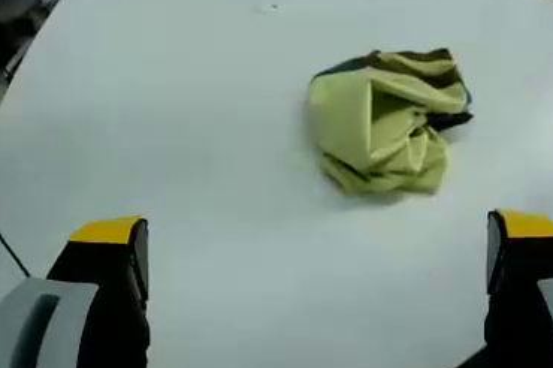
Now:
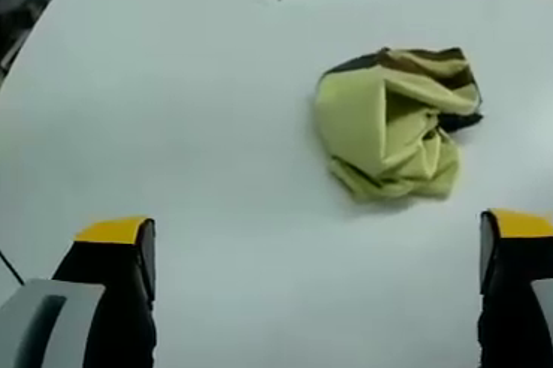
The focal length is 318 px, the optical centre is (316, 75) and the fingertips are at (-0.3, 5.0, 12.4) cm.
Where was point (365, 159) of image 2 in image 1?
[353, 155]
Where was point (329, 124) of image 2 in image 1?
[320, 124]
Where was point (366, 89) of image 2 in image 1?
[354, 88]
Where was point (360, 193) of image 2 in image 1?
[349, 188]
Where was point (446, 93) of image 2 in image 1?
[433, 92]
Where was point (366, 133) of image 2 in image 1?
[354, 131]
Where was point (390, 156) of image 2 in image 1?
[376, 151]
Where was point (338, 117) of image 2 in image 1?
[329, 116]
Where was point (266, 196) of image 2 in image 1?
[259, 192]
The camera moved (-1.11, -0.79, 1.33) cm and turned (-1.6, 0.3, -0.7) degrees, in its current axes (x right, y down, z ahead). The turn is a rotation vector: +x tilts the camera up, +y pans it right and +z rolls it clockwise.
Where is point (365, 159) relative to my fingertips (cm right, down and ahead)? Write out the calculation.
Same point in image 1: (353, 155)
Lens distortion: small
Corrected for the turn = (353, 155) rotated by (1.6, -0.3, 0.7) degrees = (350, 146)
Disparity in x = 350 - 365 = -15 px
Pixels from centre = 350 - 316 = 34 px
Depth = (focal length · move right - pixels from centre · move ahead) / disparity = (318 · (-1.11) - 34 · 1.33) / (-15) = (-352.98 - 45.22) / (-15) = -398.2 / (-15) = 26.5 cm
Right of the camera ≈ 4.2 cm
Down from the camera ≈ 7.2 cm
Offset = (right, down, depth) - fingertips = (4.2, 7.2, 26.5) - (-0.3, 5.0, 12.4) = (4.5, 2.2, 14.1) cm
If I closed now, would that point be between the fingertips? no
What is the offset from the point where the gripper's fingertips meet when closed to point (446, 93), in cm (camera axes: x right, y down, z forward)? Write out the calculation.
Same point in image 1: (433, 92)
Lens distortion: too large to triangulate
Depth ≈ 31.0 cm
Right of the camera ≈ 13.4 cm
Down from the camera ≈ 1.8 cm
Offset = (right, down, depth) - fingertips = (13.4, 1.8, 31.0) - (-0.3, 5.0, 12.4) = (13.7, -3.2, 18.6) cm
If I closed now, would that point be between the fingertips? no
